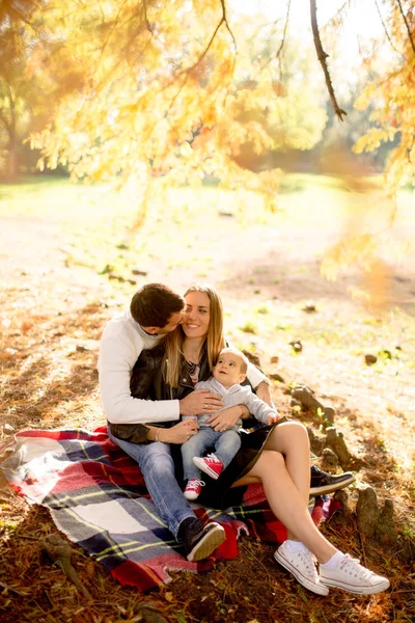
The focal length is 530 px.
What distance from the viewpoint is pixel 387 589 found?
264 cm

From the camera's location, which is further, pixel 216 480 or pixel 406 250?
pixel 406 250

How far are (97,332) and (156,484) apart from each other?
10.8 feet

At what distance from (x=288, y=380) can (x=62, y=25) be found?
3.58 m

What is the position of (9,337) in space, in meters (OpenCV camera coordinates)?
(-1.90, 0.25, 5.16)

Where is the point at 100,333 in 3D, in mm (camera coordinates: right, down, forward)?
(-1142, 237, 5691)

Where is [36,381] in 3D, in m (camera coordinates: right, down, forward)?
(-1.35, 0.55, 4.22)

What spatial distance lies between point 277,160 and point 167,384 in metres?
24.1

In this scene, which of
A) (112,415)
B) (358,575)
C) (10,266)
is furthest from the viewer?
(10,266)

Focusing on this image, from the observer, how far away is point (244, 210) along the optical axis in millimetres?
5930

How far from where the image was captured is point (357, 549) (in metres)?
2.88

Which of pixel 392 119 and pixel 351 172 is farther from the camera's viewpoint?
pixel 351 172

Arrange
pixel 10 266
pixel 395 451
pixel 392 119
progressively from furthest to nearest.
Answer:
pixel 10 266 > pixel 392 119 > pixel 395 451

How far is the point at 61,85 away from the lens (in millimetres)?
4465

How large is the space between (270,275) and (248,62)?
612 cm

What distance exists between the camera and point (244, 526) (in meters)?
2.74

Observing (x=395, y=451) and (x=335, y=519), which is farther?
(x=395, y=451)

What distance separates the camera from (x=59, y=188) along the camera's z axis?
56.4ft

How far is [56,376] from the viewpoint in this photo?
4359 mm

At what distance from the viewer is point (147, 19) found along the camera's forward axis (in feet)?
14.2

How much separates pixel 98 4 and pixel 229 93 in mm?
1667

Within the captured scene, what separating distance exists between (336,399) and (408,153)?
2381 mm

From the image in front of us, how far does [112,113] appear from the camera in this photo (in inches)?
194
